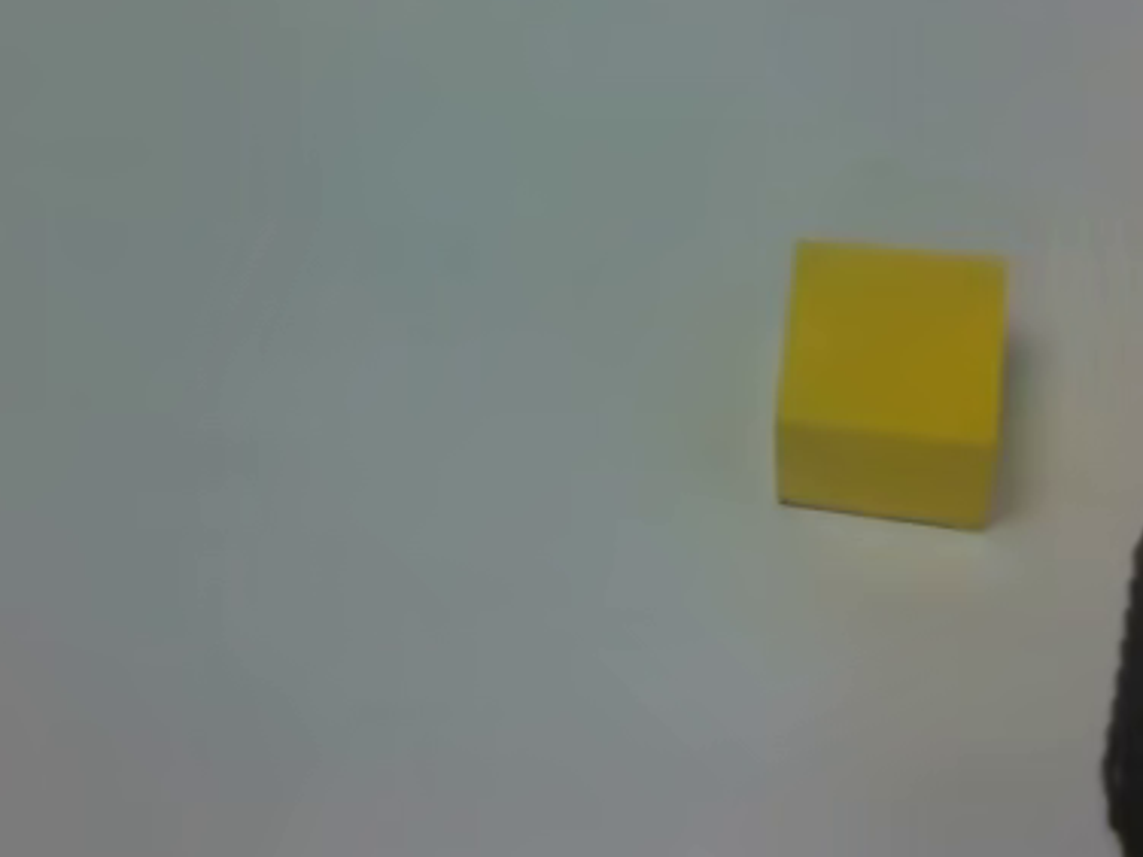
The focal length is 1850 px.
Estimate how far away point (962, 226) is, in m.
0.41
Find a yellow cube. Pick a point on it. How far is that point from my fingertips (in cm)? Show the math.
Where the fingertips would meet: pixel (421, 633), depth ≈ 12.0 cm
Yellow cube: pixel (895, 360), depth ≈ 35.5 cm
Forward = object depth - fingertip depth = 35.5 - 12.0 = 23.5 cm
Right of the fingertips ≈ 9.5 cm
Down from the fingertips ≈ 0.6 cm
Total distance = sqrt(forward^2 + right^2 + down^2) = sqrt(23.5^2 + 9.5^2 + 0.6^2) = 25.4 cm
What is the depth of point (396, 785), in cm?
35.9
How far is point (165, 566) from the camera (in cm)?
39.5
